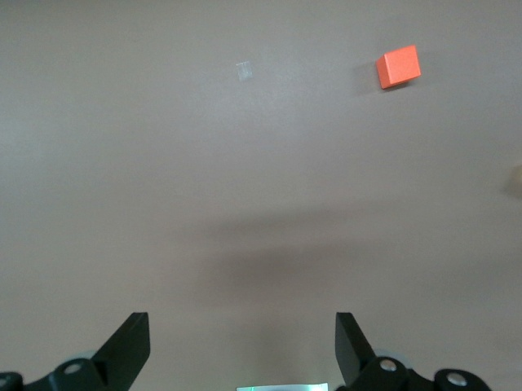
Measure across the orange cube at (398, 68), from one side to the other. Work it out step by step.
Actual span: about 5.2 cm
Edge pixels: (393, 50), (403, 82)
Span in the image = sqrt((403 - 393)^2 + (82 - 50)^2) = 34 px
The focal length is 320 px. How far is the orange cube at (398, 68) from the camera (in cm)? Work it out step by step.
Depth = focal length * actual span / span in the image = 320 * 5.2 / 34 = 48.9 cm
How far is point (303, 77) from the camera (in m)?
0.554
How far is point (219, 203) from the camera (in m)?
0.599
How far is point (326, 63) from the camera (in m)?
0.548
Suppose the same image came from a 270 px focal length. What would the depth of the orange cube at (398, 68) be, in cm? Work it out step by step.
Depth = focal length * actual span / span in the image = 270 * 5.2 / 34 = 41.3 cm
